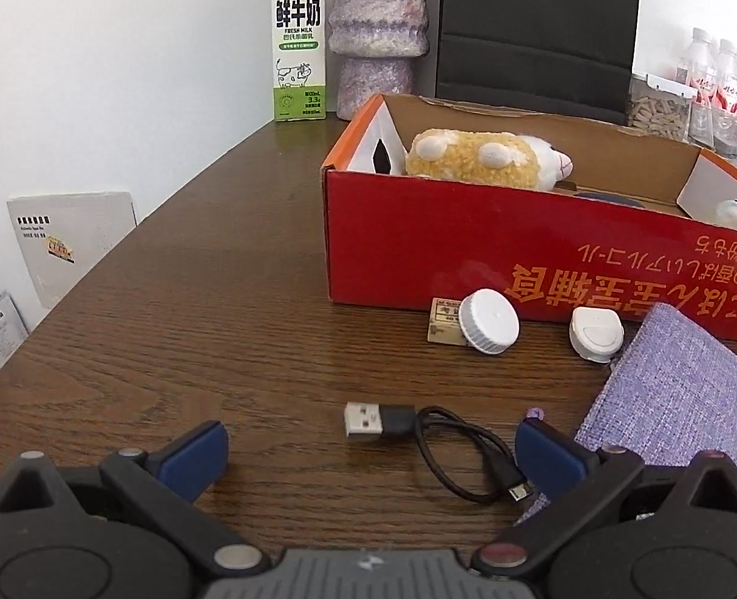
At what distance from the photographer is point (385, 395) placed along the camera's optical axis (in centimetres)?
18.3

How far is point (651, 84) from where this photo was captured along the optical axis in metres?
0.464

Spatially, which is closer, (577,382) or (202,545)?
(202,545)

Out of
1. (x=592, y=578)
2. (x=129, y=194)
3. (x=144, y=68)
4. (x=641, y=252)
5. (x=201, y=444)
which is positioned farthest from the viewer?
(x=129, y=194)

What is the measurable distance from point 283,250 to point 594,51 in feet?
1.574

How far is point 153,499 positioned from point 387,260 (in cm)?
15.8

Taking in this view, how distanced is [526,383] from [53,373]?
0.744 ft

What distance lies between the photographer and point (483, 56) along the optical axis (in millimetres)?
499

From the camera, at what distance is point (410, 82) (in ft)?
1.843

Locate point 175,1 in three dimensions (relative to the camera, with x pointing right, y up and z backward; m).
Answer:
(-0.320, 0.497, -0.584)

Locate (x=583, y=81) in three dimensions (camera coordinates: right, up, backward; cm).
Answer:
(27.5, 28.3, -48.8)

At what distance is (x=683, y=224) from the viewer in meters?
0.174

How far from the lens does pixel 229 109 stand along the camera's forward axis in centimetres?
68.9

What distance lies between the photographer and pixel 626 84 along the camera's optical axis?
1.554 feet

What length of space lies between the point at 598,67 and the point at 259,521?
0.602 meters

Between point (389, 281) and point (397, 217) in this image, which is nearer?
point (397, 217)

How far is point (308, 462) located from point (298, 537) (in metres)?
0.030

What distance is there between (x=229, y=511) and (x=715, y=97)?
79.1 centimetres

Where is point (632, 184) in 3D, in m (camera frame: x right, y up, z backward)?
(0.260, 0.115, -0.383)

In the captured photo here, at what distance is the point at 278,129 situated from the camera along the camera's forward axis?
0.560 m

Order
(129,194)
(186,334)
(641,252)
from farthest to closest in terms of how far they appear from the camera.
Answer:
(129,194) > (186,334) > (641,252)

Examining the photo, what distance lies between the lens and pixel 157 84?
2.206 ft

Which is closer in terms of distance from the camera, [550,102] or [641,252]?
[641,252]
